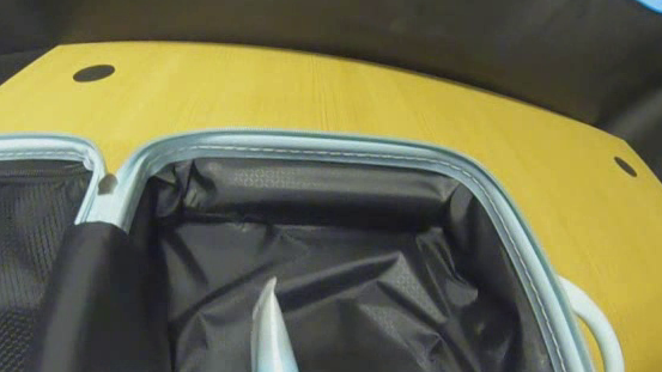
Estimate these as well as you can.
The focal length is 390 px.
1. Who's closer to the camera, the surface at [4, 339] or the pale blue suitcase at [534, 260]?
surface at [4, 339]
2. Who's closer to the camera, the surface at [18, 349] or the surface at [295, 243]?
surface at [18, 349]
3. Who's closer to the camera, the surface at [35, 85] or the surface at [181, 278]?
surface at [181, 278]
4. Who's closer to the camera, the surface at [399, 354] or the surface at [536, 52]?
surface at [399, 354]
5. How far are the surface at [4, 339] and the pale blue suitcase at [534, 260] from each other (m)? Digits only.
0.280
